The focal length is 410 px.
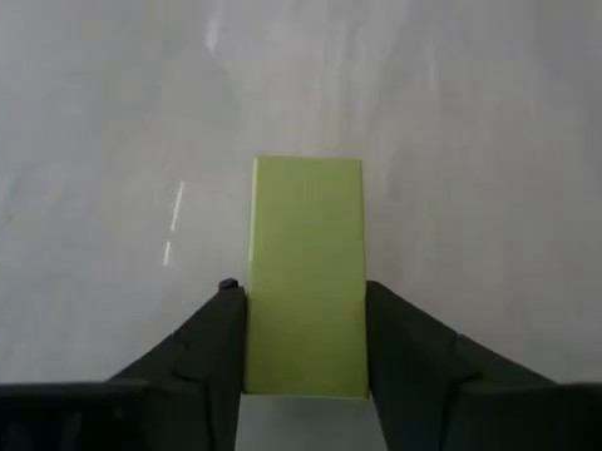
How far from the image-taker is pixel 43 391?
0.033m

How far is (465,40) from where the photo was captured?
147 millimetres

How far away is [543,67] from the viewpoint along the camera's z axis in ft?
0.482

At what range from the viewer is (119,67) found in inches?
5.02

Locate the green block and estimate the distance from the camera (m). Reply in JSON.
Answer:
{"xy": [306, 269], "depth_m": 0.099}

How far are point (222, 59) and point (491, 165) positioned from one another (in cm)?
9.2

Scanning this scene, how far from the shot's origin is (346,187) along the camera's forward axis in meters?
0.106

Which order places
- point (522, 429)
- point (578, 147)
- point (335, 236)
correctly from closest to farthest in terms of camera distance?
1. point (522, 429)
2. point (335, 236)
3. point (578, 147)

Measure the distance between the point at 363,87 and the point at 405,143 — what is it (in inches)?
0.94

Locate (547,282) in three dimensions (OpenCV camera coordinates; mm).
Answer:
(70, 16, 122)

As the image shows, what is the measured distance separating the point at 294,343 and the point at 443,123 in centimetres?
8.7

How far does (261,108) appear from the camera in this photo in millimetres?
129

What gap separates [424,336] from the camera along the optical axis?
0.249 ft

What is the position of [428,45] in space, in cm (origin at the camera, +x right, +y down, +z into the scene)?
(4.4, -6.2, 14.4)

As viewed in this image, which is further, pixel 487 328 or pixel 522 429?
pixel 487 328

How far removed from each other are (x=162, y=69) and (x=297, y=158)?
6.0cm

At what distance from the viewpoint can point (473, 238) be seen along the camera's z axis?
0.404ft
